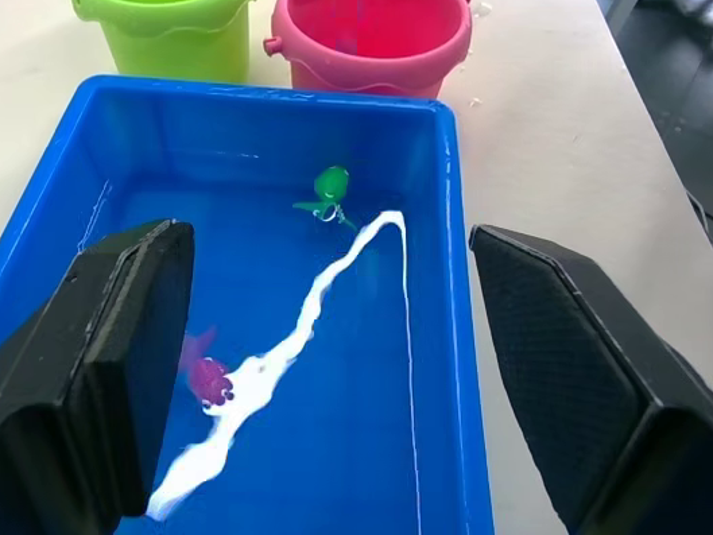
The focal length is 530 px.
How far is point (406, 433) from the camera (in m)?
0.223
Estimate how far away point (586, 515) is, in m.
0.064
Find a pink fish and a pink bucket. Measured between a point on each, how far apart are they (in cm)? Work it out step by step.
Pink fish: at (210, 386), depth ≈ 23.1 cm
Pink bucket: at (382, 30), depth ≈ 33.4 cm
Difference in the image plane ≈ 21.0 cm
Depth difference = 33.4 − 23.1 = 10.3 cm
Distance = √(difference in the image plane² + depth difference²) = √(21.0² + 10.3²) = 23.4 cm
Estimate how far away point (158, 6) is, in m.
0.280
